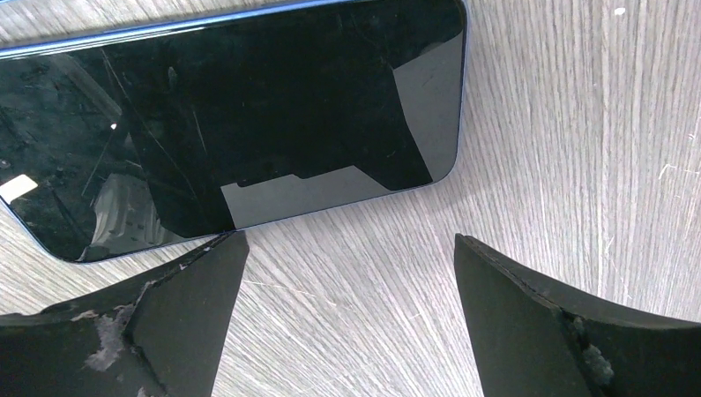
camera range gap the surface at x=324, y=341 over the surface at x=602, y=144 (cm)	4
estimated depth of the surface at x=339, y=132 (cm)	13
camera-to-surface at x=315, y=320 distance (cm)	19
